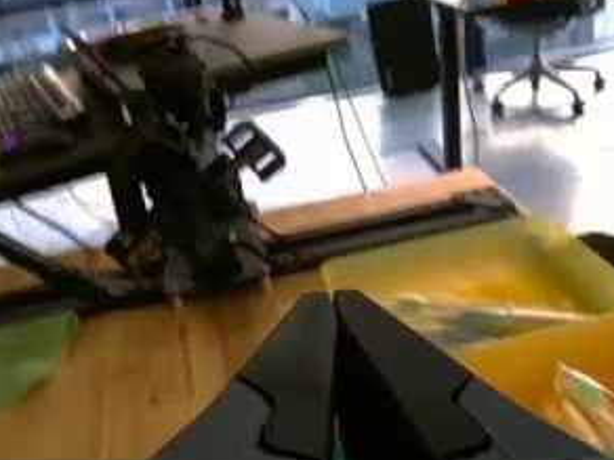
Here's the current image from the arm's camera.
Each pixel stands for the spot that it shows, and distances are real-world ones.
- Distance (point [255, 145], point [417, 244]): 24 cm
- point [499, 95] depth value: 371 cm
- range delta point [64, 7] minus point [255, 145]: 289 cm
